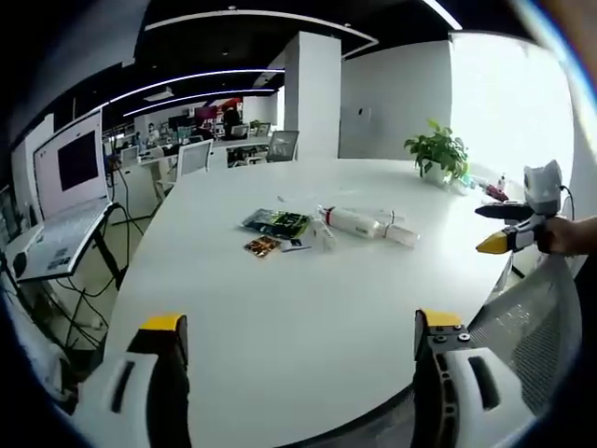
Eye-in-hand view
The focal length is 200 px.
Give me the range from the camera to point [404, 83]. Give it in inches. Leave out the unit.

84.0

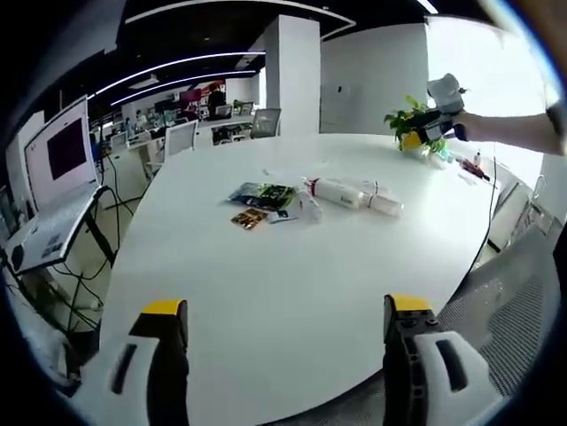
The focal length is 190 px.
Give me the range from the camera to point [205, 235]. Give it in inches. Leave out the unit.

13.8

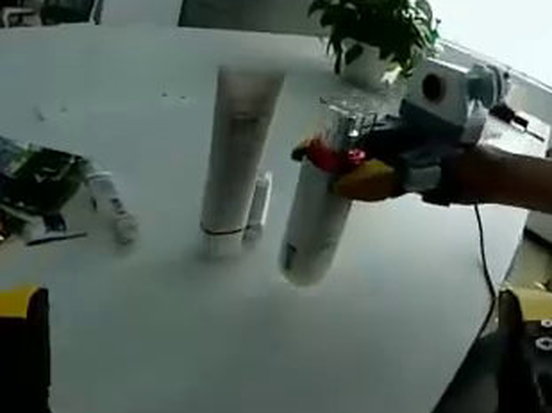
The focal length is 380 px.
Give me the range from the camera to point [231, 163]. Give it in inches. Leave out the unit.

11.8

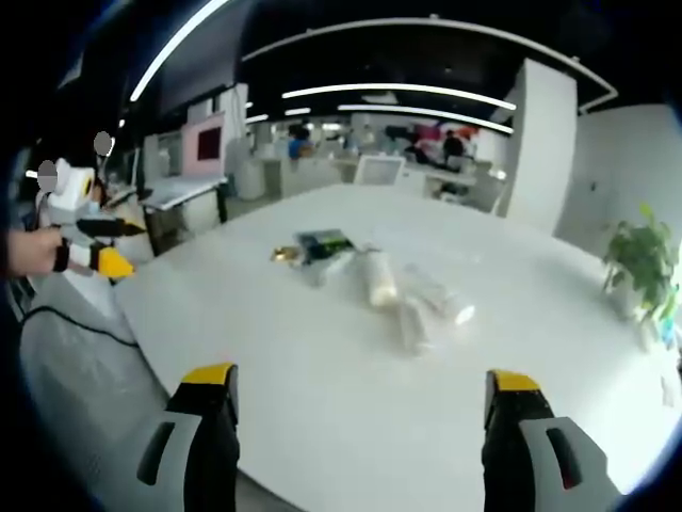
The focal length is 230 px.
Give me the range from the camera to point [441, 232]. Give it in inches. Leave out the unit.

26.2

